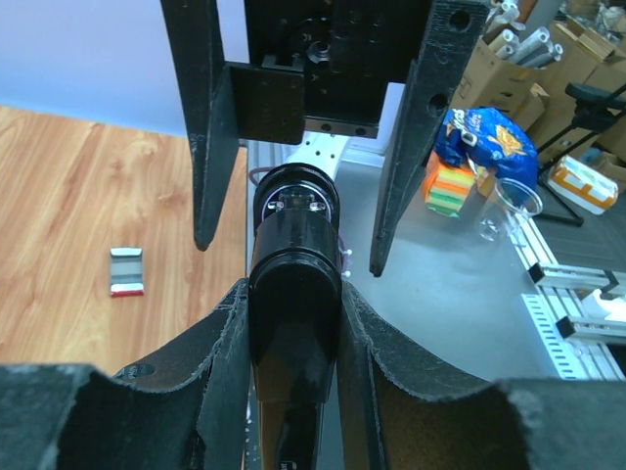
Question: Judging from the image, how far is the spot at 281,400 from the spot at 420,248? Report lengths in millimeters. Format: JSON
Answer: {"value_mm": 628}

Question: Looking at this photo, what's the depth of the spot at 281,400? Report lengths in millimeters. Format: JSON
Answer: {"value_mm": 130}

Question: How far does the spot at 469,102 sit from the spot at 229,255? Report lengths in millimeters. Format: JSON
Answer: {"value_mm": 2343}

